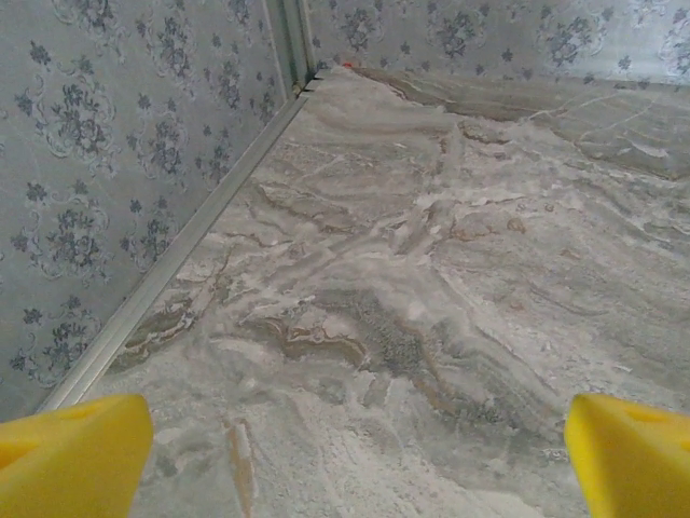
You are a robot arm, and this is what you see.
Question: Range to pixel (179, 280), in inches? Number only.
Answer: 12.5

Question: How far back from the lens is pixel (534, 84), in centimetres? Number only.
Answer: 45.0

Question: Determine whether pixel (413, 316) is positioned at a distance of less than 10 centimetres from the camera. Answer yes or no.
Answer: no

